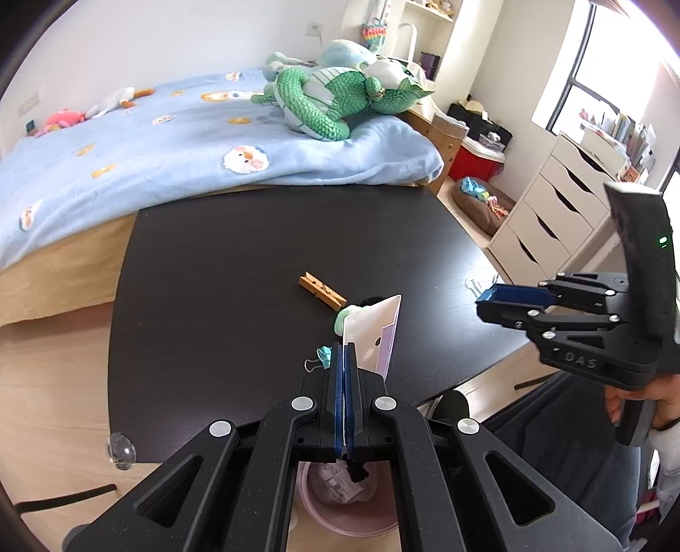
1. how far away is the surface at (435, 154) from the surface at (171, 144)
(Unit: cm)
Straight line: 59.3 cm.
2. Let me check the distance from the surface at (399, 80) to the surface at (197, 363). (Unit: cm)
64.9 cm
3. Given the surface at (559, 238) and the surface at (197, 363), return the one closer to the camera.
The surface at (197, 363) is closer.
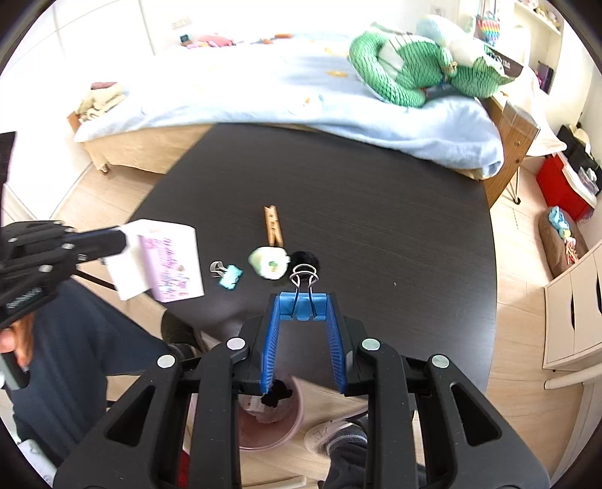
4. how far away is the surface at (255, 379) from the surface at (415, 72)
(Unit: cm)
Straight line: 55.3 cm.
5. Let me check the distance from the surface at (165, 155) to the surface at (211, 279). (Unit: cm)
64.6 cm
6. Given the surface at (211, 279) and the surface at (210, 154), return the one closer to the camera.
The surface at (211, 279) is closer.
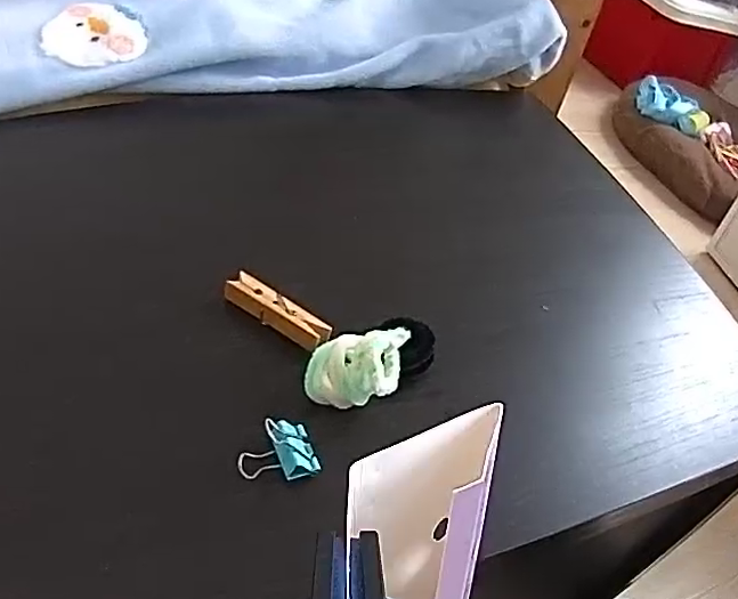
7. how far away is the surface at (315, 104) from the surface at (694, 571)
(Unit: cm)
Straight line: 68.5 cm.
8. Let me check the distance from the surface at (386, 387) to the surface at (245, 431). (Unit: cm)
6.8 cm
9. Given the surface at (42, 404) and the surface at (694, 571), return the one closer to the camera.
The surface at (42, 404) is closer.
